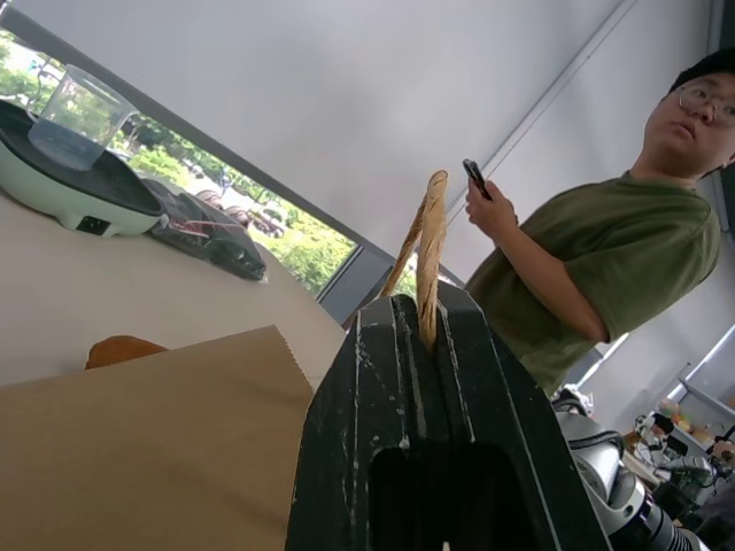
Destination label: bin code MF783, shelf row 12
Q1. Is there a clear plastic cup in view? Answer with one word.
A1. Yes

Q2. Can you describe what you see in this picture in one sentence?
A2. My dark gripper is holding a twisted tan handle beside a table with a brown paper item and a pale green appliance, while someone in a green T-shirt stands nearby holding a dark device.

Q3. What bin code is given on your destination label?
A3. The bin code is MF783.

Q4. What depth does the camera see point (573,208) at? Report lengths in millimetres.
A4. It's 1024 mm away.

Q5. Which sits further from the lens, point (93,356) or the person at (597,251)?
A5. I think the person at (597,251).

